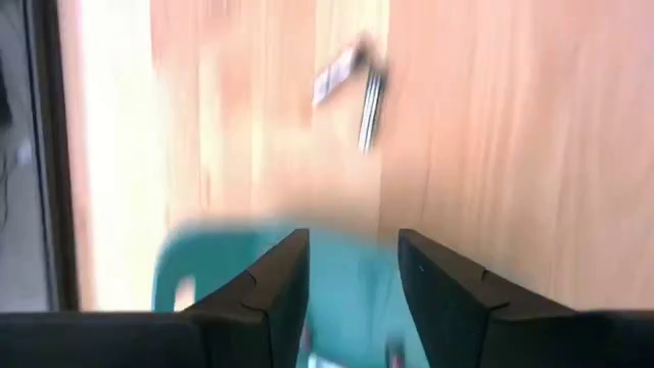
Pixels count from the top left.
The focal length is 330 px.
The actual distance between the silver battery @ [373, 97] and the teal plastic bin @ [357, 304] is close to 13.0cm.
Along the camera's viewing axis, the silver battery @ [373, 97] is 19.4cm out.
